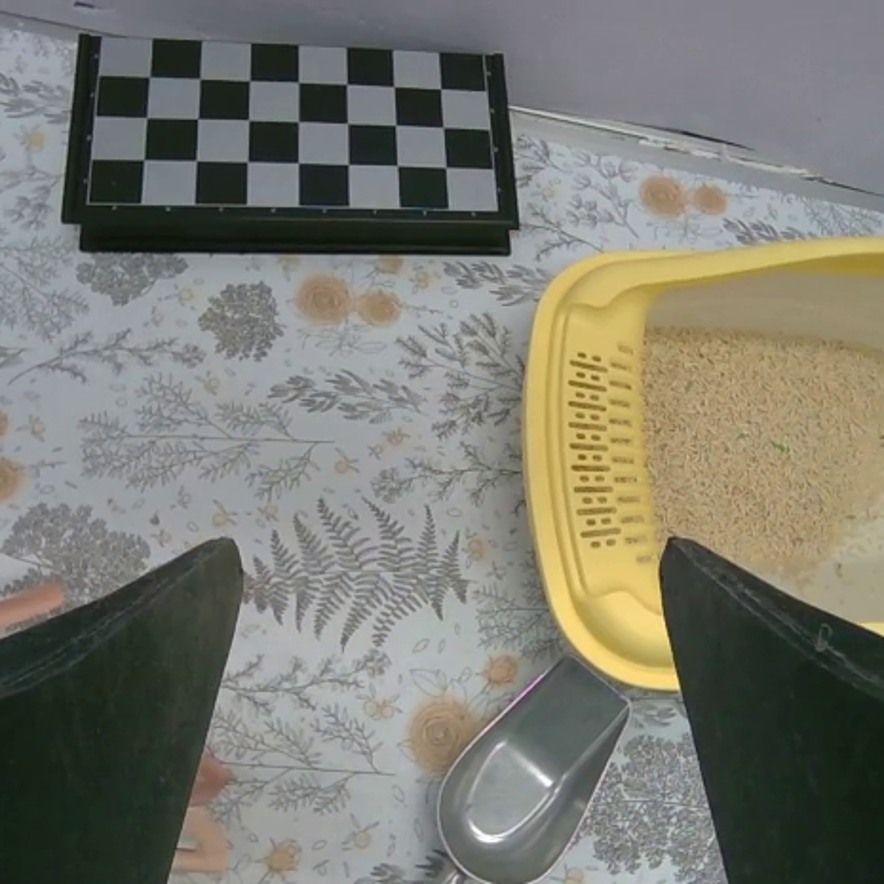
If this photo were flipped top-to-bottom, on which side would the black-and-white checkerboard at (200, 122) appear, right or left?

left

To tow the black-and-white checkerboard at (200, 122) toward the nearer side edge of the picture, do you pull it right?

no

